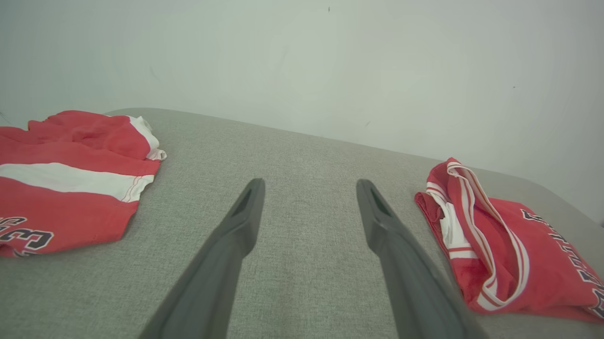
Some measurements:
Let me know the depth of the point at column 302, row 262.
208 mm.
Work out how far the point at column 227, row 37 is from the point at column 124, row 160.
428 mm.
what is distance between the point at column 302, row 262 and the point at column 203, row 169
171 mm.
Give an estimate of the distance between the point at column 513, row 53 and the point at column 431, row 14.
260 mm.
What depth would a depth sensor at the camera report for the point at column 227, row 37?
536 mm.
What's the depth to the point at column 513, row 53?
573 mm.
